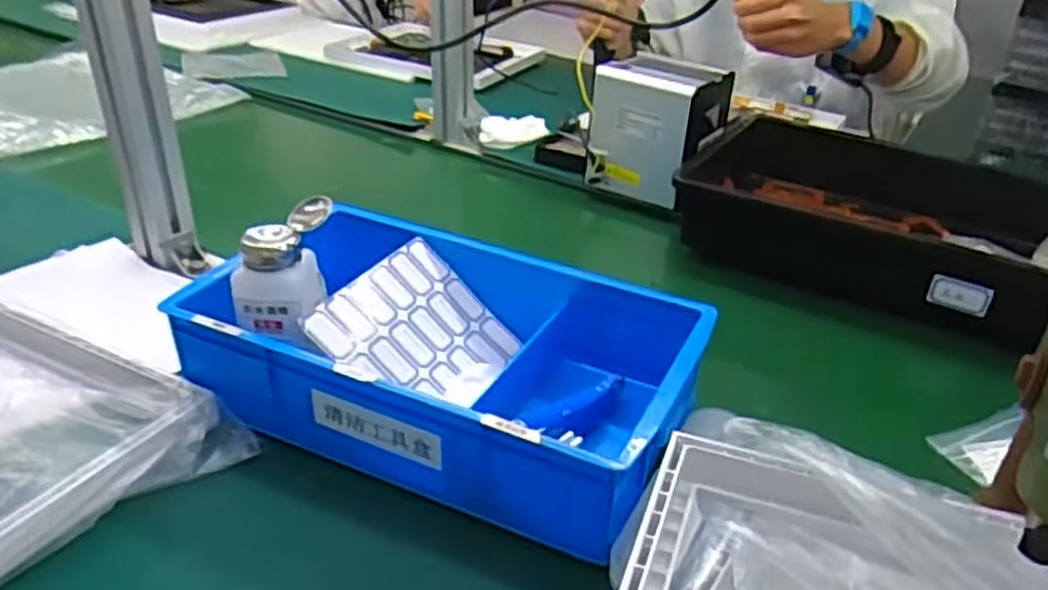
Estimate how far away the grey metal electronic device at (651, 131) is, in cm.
95.9
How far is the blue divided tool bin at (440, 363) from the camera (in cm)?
59.6
